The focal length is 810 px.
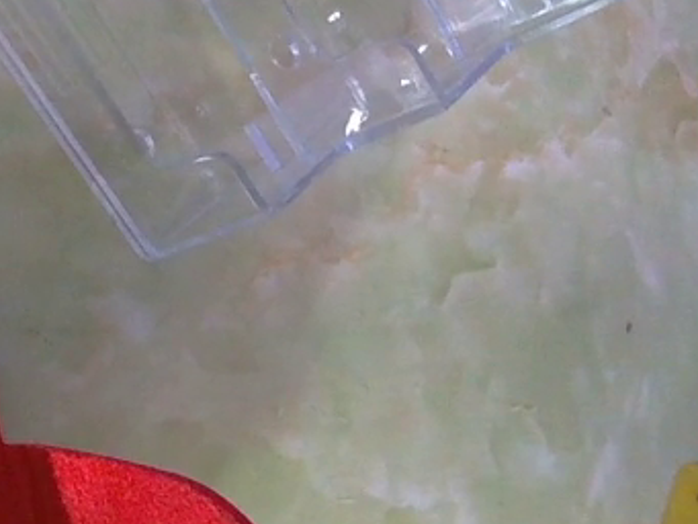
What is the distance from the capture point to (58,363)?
0.132 meters

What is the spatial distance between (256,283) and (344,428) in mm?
37

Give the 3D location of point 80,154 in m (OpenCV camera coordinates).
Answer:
(-0.048, -0.019, 0.140)

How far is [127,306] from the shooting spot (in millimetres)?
143

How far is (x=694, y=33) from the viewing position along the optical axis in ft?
1.120

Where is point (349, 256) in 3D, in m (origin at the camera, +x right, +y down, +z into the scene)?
(0.000, -0.001, 0.184)

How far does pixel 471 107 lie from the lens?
0.225m

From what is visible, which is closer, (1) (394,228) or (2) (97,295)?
(2) (97,295)

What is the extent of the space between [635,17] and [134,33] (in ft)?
0.715

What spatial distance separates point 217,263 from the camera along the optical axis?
158mm

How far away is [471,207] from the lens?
218mm

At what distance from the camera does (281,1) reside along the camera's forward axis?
180 mm

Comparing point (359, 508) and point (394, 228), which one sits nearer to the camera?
point (359, 508)

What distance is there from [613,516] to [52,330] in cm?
17.6

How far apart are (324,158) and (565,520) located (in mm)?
120

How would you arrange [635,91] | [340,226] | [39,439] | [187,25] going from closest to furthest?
1. [39,439]
2. [187,25]
3. [340,226]
4. [635,91]

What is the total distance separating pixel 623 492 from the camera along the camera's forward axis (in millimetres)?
248

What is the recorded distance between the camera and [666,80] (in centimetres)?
31.4

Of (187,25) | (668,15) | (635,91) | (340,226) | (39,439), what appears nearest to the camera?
(39,439)

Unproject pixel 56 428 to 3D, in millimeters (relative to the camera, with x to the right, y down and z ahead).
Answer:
(-49, 28, 131)

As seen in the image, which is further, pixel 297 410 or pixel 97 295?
pixel 297 410

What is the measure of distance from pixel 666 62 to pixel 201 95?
8.70 inches

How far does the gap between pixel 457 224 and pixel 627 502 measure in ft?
0.333
